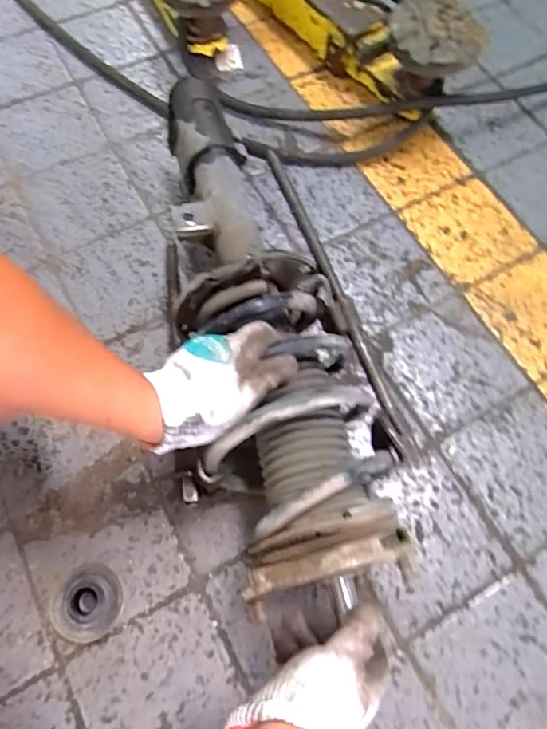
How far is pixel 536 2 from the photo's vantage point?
3.126ft

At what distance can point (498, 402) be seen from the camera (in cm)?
63.3

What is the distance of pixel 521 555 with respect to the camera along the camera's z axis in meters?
0.564

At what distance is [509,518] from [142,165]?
694mm

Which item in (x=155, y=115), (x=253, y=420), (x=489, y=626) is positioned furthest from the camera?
(x=155, y=115)

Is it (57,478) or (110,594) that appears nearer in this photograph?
(110,594)

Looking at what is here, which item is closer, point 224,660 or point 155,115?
point 224,660

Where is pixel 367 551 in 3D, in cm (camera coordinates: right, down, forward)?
(7.3, 14.5, 39.7)

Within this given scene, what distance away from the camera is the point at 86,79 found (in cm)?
85.5

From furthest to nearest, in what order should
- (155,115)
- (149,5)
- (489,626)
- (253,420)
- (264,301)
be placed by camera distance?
(149,5) → (155,115) → (489,626) → (264,301) → (253,420)

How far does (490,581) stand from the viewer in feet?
1.811

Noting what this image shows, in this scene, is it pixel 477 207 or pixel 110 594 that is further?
pixel 477 207

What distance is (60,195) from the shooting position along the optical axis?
751 millimetres

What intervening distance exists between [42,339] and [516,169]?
2.419 ft

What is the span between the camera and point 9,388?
1.037 ft

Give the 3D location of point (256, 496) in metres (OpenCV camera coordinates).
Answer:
(-0.019, 0.148, 0.574)

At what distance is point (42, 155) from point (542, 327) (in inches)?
30.26

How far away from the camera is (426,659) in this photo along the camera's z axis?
52.2 cm

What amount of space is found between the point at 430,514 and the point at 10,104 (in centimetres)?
88.7

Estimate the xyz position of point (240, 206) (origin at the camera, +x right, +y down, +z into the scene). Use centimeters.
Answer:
(-3.8, -18.0, 58.4)

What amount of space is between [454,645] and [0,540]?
495mm

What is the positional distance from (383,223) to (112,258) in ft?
1.264

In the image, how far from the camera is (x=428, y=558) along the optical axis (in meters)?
0.559
